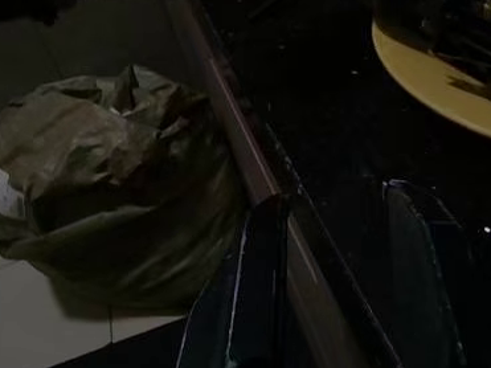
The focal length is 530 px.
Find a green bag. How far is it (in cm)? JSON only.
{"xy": [114, 191], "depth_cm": 96.4}
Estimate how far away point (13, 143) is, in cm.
98.3
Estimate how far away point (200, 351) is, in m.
0.067
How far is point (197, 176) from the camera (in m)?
1.045
